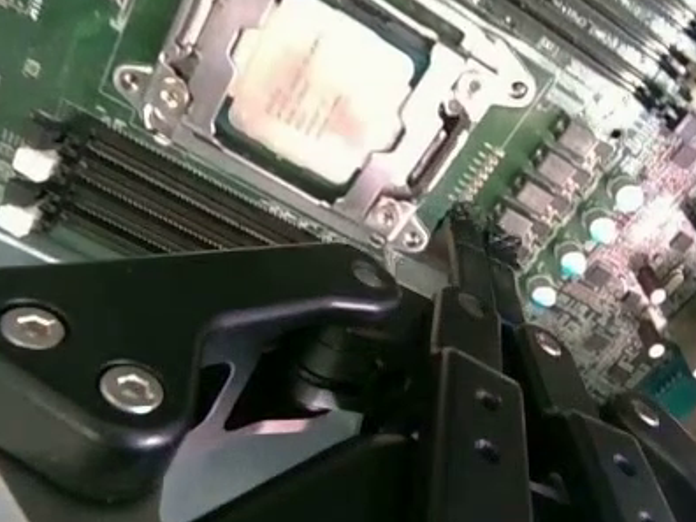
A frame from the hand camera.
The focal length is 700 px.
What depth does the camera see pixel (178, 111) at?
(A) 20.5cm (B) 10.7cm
A
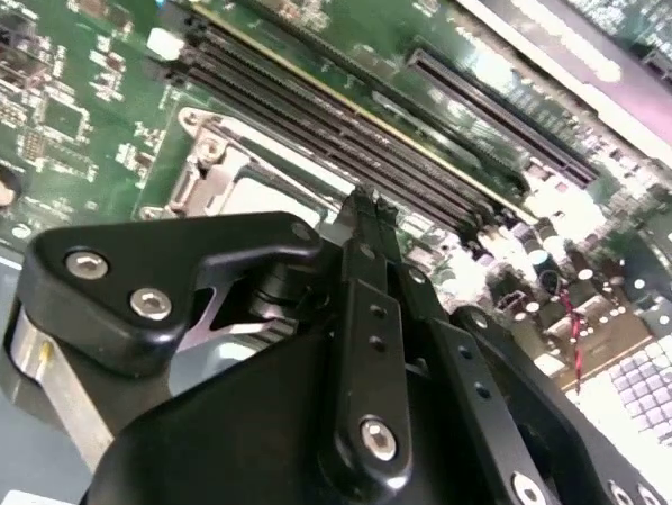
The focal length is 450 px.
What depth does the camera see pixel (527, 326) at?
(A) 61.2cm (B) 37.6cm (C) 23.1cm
C
